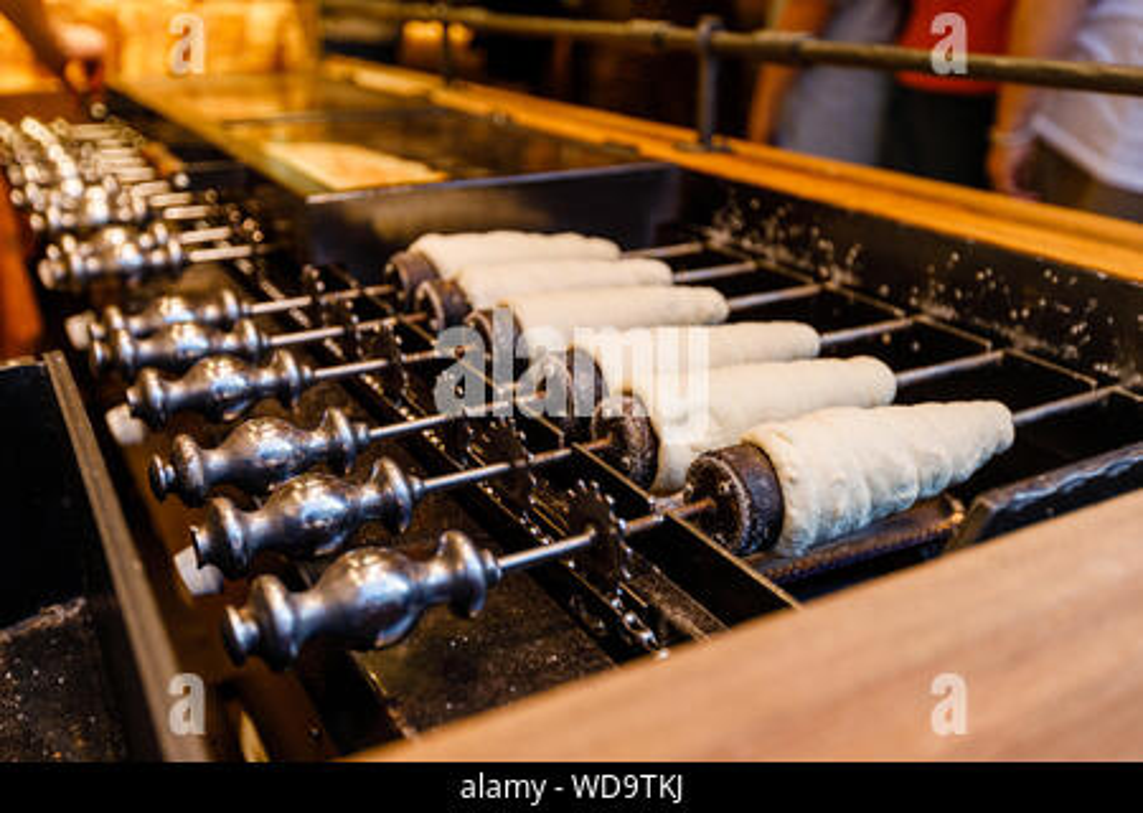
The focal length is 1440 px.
The depth of the shiny chrome knob at (361, 600) is 0.512 m.
Seen from the camera, the raw dough at (875, 463) lies at a depth of 0.632 m.
Looking through the camera, the white dough roll at (748, 402) is about 0.678 m away.
The estimated distance from the shiny chrome knob at (361, 600) to the point at (902, 699) is 0.190 m.
Depth-wise, the point at (511, 199) exceeds the point at (902, 699) by 0.485 m.
The point at (39, 400) appears at a camera distance of 0.613 m.
